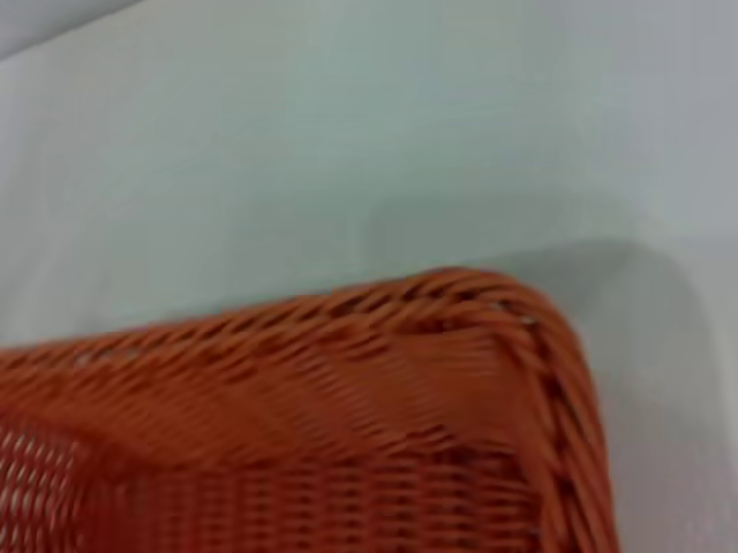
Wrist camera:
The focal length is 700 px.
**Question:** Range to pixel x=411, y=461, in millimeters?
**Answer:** 266 mm

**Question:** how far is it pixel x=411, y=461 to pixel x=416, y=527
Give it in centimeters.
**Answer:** 2.3 cm

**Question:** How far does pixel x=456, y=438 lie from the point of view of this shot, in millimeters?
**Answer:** 256 mm

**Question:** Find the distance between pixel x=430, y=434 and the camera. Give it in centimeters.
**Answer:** 25.9 cm

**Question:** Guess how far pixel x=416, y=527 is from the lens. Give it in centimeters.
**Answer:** 26.0 cm

